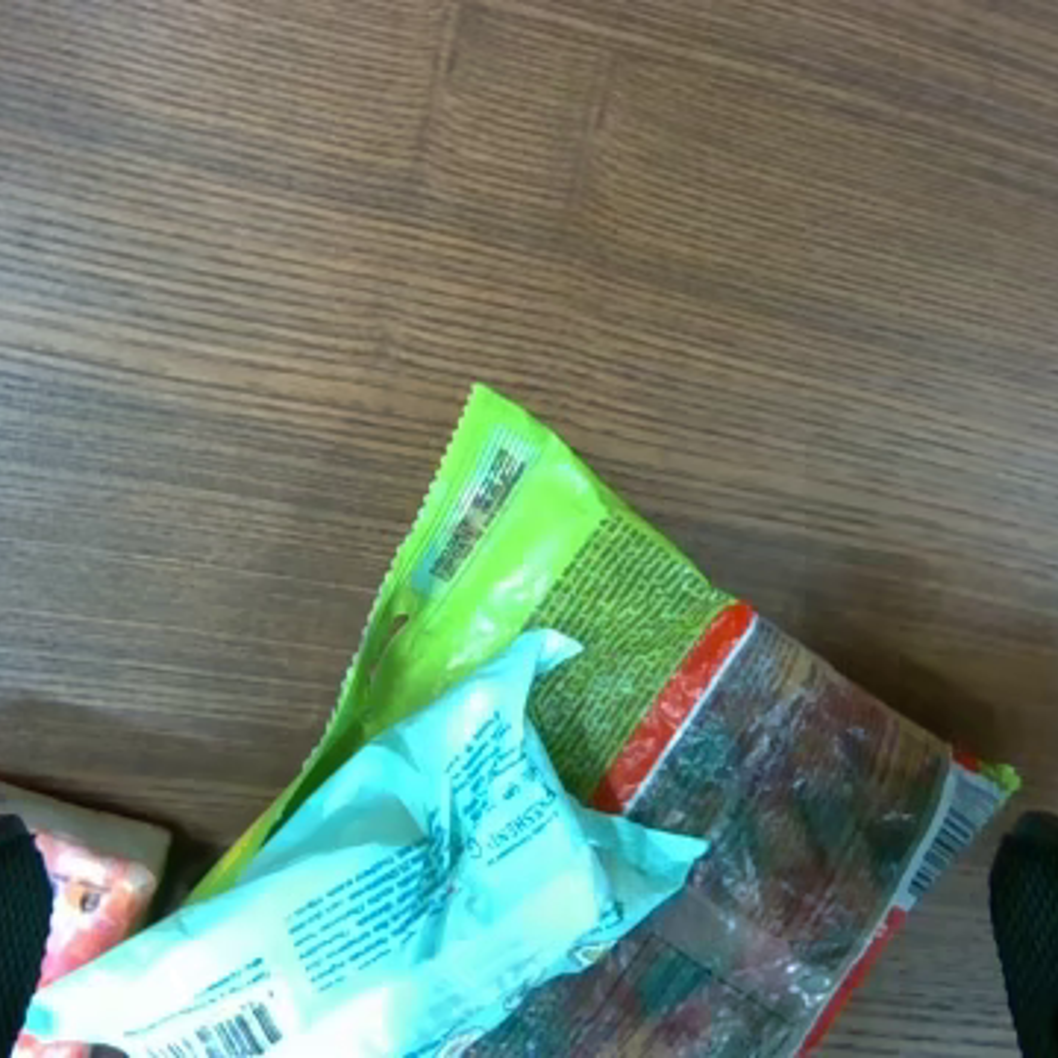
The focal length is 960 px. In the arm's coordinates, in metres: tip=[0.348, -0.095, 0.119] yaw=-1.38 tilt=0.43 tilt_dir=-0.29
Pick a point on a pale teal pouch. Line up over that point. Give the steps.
Pale teal pouch: at (442, 886)
Spot straight below the gripper: (407, 641)
Offset right in the picture ≈ 0.003 m
Offset up in the picture ≈ -0.040 m
Picture right, in the arm's axes = (cos(yaw), sin(yaw)) = (cos(-1.38), sin(-1.38)) = (0.190, -0.982)
Picture up, in the arm's axes = (-sin(yaw), cos(yaw)) = (0.982, 0.190)
Move = offset right × picture right + offset up × picture up = 0.003 × (0.190, -0.982) + (-0.040) × (0.982, 0.190) = (-0.039, -0.011) m
New position = tip + move = (0.348, -0.095) + (-0.039, -0.011) = (0.309, -0.106) m
Length of the move = √((-0.039)² + (-0.011)²) = 0.041 m
Lined up already (within 0.02 m)? 0.041 ≥ 0.02, so no
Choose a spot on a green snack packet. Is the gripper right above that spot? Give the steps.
Green snack packet: at (715, 739)
Spot straight below the gripper: (407, 641)
Offset right in the picture ≈ 0.070 m
Offset up in the picture ≈ -0.024 m
Picture right, in the arm's axes = (cos(yaw), sin(yaw)) = (cos(-1.38), sin(-1.38)) = (0.190, -0.982)
Picture up, in the arm's axes = (-sin(yaw), cos(yaw)) = (0.982, 0.190)
Move = offset right × picture right + offset up × picture up = 0.070 × (0.190, -0.982) + (-0.024) × (0.982, 0.190) = (-0.010, -0.073) m
New position = tip + move = (0.348, -0.095) + (-0.010, -0.073) = (0.338, -0.168) m
Length of the move = √((-0.010)² + (-0.073)²) = 0.074 m
Lined up (within 0.02 m)? 0.074 ≥ 0.02, so no
